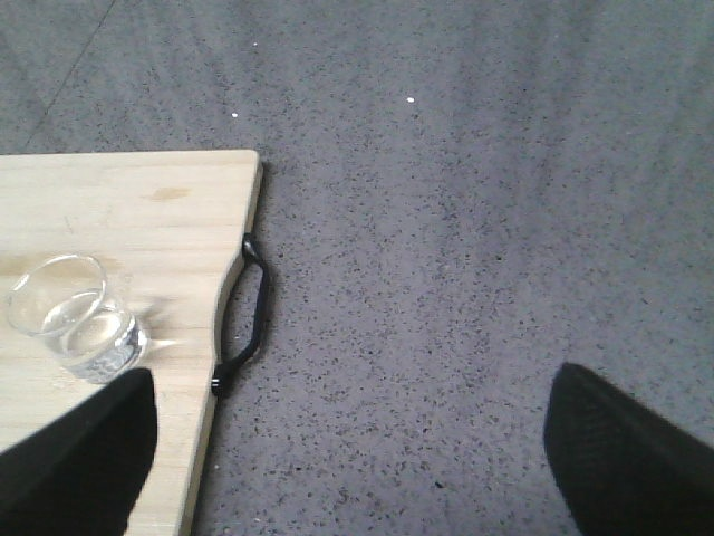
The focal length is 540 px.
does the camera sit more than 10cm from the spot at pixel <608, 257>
yep

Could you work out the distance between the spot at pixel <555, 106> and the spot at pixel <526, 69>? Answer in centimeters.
Estimated: 5.5cm.

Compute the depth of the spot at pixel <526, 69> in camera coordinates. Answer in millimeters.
It's 488mm away.

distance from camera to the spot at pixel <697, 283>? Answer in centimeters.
Looks like 34.0cm.

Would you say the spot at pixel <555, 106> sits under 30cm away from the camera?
nope

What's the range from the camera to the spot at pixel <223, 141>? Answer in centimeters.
About 45.7cm from the camera.

